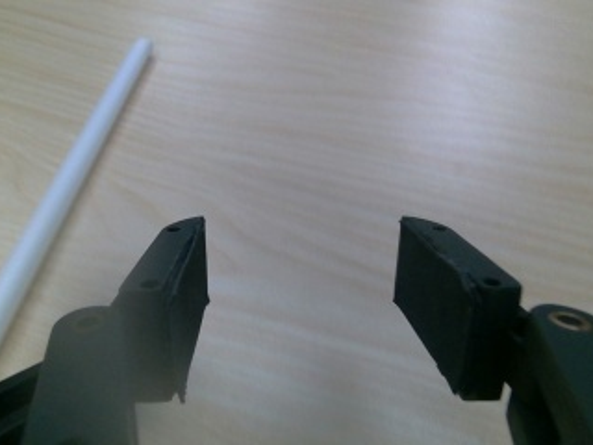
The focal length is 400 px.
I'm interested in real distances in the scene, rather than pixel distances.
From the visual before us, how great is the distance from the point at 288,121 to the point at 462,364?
16.2 centimetres

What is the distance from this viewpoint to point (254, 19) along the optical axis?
270 mm

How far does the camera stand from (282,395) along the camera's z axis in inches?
5.32

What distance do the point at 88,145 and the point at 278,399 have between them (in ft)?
0.469

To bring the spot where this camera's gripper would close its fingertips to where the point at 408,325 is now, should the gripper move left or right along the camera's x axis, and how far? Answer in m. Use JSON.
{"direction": "right", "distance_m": 0.041}

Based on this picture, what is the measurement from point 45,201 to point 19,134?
0.194ft

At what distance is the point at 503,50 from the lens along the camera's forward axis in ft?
0.857

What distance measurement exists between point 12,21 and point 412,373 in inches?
12.54

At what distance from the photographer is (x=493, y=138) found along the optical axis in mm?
213

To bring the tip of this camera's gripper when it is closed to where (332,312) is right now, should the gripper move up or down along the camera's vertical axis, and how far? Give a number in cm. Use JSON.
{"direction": "down", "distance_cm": 2.7}

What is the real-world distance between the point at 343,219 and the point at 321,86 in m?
0.093

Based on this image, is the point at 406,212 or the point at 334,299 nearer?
the point at 334,299

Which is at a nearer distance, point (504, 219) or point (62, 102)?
point (504, 219)

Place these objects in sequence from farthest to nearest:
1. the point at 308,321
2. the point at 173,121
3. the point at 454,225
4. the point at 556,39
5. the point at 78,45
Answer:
the point at 556,39
the point at 78,45
the point at 173,121
the point at 454,225
the point at 308,321

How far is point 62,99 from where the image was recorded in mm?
214

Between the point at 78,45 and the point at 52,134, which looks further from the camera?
the point at 78,45

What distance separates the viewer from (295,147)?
20.2 cm

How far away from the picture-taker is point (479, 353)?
0.075m

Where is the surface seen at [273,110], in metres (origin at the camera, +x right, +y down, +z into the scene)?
(-0.013, -0.061, 0.217)

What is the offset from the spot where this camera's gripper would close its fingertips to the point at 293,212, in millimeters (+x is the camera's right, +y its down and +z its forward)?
(-2, -11, 66)

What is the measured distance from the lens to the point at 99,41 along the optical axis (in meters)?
0.247

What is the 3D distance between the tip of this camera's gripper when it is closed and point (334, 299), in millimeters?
51

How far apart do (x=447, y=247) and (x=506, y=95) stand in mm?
189

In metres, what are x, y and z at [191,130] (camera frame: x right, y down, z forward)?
(-0.054, -0.047, 0.205)

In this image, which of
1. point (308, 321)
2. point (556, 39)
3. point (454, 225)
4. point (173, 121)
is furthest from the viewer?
point (556, 39)

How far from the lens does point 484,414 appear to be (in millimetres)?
137

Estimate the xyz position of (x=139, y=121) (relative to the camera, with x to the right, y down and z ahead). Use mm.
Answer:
(-83, -53, 207)
